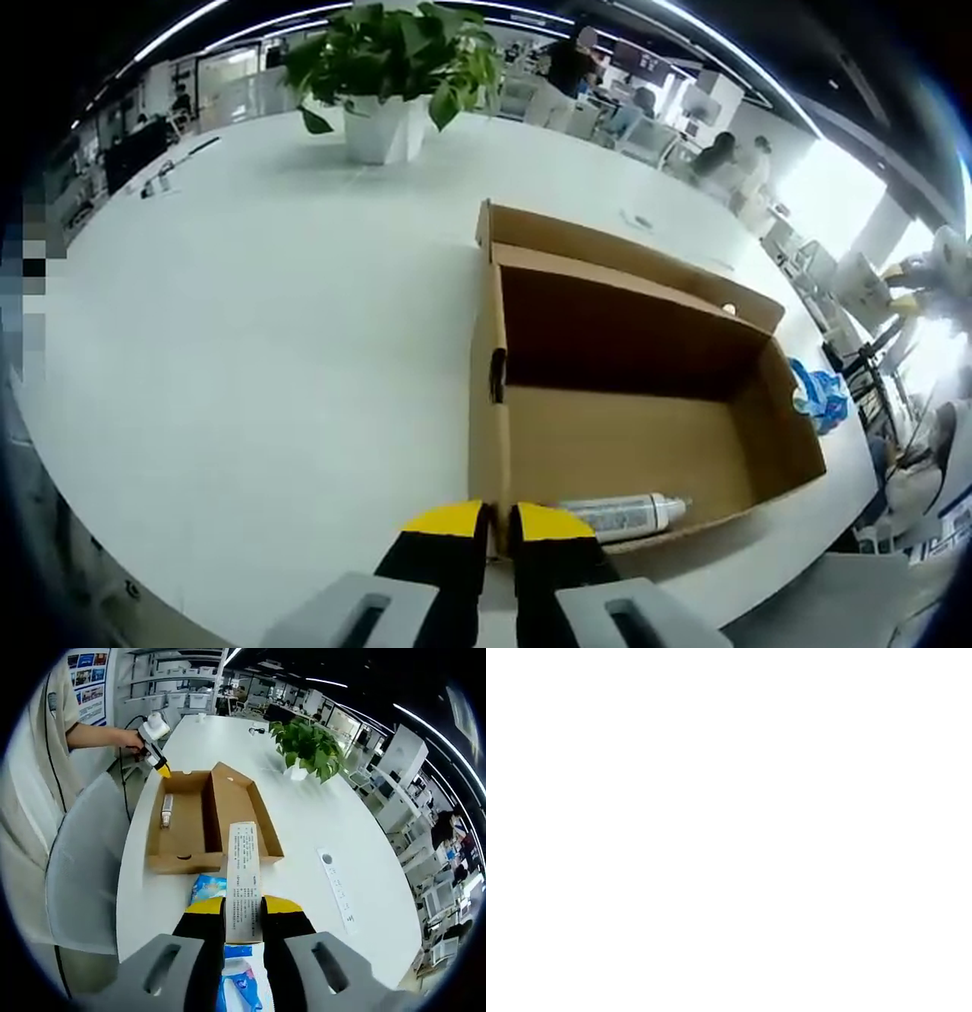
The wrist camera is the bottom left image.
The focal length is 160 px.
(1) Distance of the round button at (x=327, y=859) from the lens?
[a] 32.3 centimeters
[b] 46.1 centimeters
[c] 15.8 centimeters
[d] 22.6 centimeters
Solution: [b]
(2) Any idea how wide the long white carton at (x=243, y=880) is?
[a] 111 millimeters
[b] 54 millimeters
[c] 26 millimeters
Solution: [c]
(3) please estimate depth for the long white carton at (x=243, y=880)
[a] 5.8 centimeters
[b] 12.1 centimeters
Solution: [b]
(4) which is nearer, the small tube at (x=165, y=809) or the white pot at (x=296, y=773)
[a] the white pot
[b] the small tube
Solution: [b]
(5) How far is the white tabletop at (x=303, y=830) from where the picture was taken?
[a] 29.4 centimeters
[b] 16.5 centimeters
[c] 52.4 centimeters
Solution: [c]
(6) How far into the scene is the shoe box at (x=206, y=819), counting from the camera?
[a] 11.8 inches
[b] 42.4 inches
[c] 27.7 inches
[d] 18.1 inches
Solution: [d]
